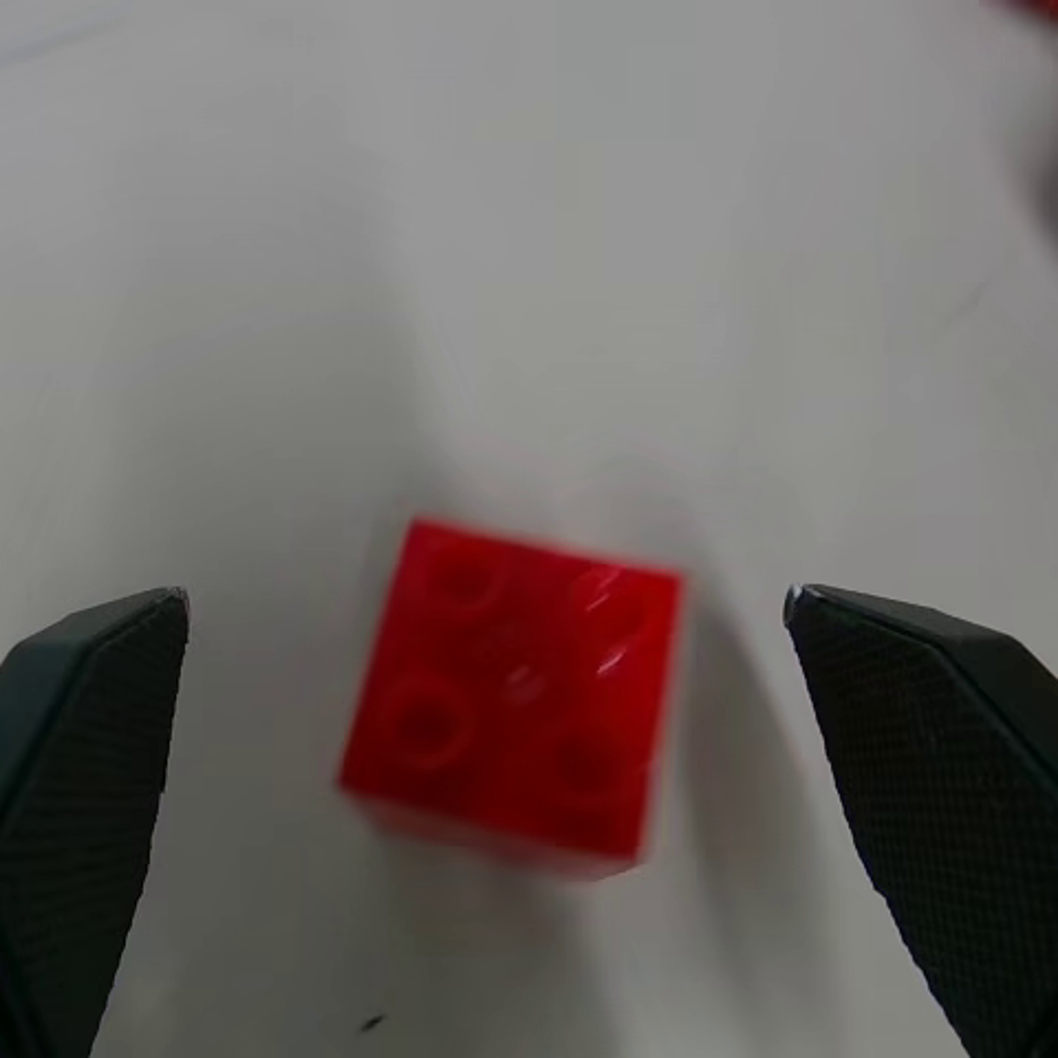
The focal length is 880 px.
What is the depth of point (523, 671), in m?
0.091
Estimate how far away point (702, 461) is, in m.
0.123
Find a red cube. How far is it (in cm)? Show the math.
Pixel: (519, 691)
Endpoints: (367, 667), (663, 729)
Span in pixels = √((663 - 367)² + (729 - 667)²) = 302 px
True span ≈ 3.1 cm
Depth = focal length × true span / span in pixels = 880 × 3.1 / 302 = 9.0 cm
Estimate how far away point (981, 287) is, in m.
0.135
